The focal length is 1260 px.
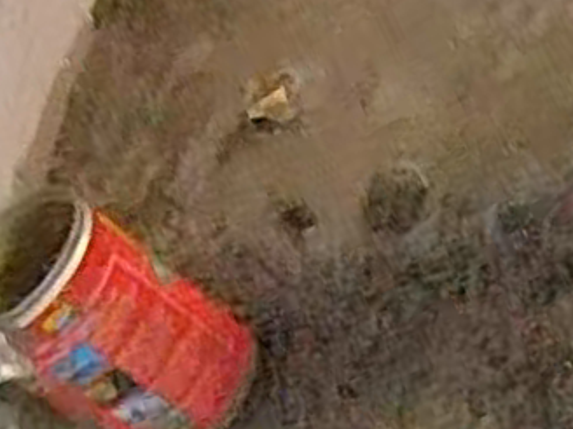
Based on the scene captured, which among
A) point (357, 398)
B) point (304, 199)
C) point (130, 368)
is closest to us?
point (130, 368)

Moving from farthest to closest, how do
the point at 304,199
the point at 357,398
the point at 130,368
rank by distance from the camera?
the point at 304,199
the point at 357,398
the point at 130,368

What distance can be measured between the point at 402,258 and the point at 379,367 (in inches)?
1.82

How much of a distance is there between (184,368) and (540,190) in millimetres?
156

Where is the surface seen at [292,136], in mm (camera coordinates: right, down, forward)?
(3, -31, 507)

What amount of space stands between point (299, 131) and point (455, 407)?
0.133 m

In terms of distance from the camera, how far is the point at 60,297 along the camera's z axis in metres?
0.385

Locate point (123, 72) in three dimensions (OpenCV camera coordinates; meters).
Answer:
(-0.066, -0.058, 0.529)

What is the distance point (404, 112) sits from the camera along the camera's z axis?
0.507 m

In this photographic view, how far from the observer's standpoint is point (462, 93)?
50.8 centimetres

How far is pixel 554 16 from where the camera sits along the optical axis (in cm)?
51.6

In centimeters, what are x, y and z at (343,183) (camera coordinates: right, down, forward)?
(2.2, -1.2, 49.5)

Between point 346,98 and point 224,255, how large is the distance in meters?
0.085

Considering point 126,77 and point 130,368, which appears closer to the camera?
point 130,368

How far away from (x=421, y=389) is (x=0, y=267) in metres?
0.146

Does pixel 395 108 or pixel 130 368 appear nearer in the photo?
pixel 130 368

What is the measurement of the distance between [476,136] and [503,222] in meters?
0.041

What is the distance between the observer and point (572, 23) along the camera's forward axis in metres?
0.513

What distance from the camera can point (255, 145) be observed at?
506 millimetres

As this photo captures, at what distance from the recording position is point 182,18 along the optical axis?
1.742 ft

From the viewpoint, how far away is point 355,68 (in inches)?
20.43

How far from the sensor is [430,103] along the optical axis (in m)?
0.507
